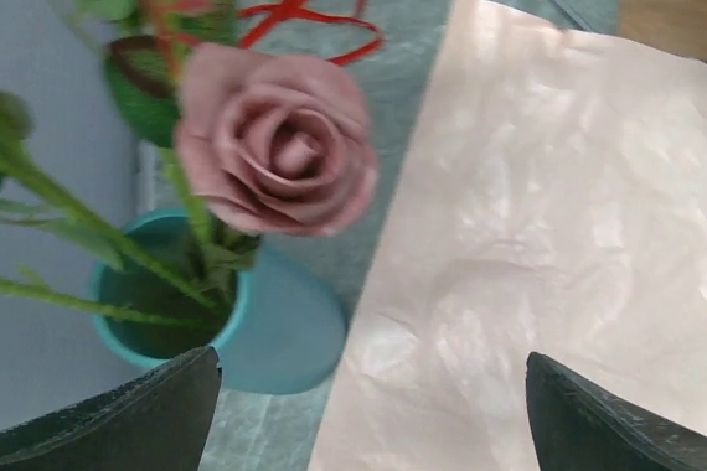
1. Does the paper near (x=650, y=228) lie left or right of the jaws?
Right!
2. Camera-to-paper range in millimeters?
Approximately 438 mm.
